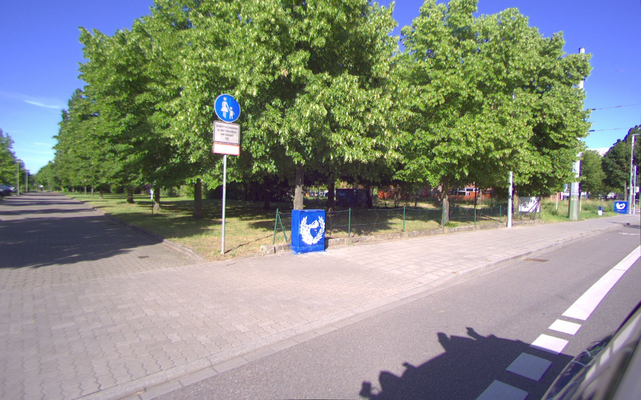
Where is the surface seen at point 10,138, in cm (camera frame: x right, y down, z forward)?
(-4246, -776, 4596)

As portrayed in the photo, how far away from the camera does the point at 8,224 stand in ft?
38.6

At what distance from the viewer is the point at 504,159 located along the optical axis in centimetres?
1310

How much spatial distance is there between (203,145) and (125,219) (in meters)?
8.20

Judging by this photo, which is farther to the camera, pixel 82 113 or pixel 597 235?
pixel 82 113

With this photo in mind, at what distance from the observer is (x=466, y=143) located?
11.6 m

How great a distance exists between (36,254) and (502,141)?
517 inches

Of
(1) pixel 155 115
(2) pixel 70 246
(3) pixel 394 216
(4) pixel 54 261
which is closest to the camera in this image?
(4) pixel 54 261

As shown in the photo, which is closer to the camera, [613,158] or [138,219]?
[138,219]

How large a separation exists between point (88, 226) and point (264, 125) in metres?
9.51

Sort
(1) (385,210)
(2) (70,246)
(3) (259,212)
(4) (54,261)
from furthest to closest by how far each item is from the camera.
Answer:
1. (1) (385,210)
2. (3) (259,212)
3. (2) (70,246)
4. (4) (54,261)

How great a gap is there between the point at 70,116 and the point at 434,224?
25244 millimetres

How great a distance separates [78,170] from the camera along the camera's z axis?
23824mm

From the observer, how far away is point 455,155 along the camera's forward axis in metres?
12.8

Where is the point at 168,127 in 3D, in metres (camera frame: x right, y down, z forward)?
(-3.98, -1.78, 8.94)

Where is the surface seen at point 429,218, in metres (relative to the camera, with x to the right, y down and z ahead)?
(5.63, 1.07, 16.51)

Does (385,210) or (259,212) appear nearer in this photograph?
(259,212)

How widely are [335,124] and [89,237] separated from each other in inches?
307

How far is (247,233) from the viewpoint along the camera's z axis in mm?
10155

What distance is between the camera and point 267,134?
7.36 metres

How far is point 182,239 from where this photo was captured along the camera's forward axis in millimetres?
8788

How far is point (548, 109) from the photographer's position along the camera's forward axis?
15.7 metres

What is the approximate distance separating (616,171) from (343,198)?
53991mm
